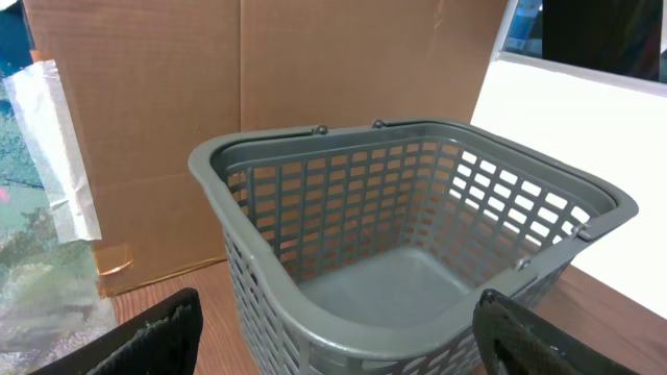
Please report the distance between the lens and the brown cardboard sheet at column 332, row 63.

53.3 cm

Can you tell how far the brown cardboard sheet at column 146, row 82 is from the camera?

39.6 cm

